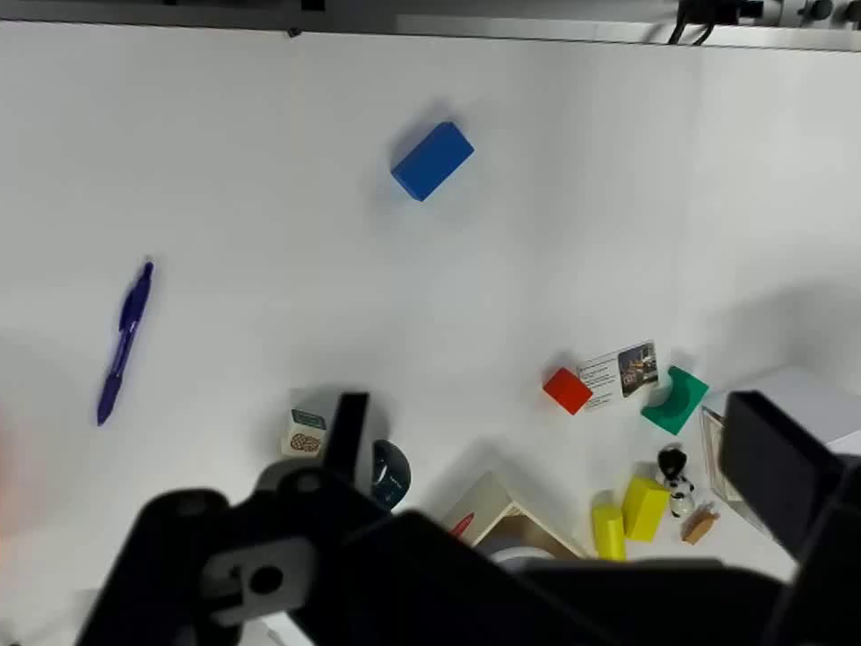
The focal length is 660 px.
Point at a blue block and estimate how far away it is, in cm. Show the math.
Pixel: (445, 149)
Opposite edges: (404, 188), (461, 133)
Span in the image = √((461 - 404)² + (188 - 133)²) = 79 px
Physical span ≈ 6.3 cm
Depth = focal length × physical span / span in the image = 660 × 6.3 / 79 = 52.6 cm
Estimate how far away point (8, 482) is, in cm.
53.9
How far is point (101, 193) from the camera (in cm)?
50.2
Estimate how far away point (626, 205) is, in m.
0.613
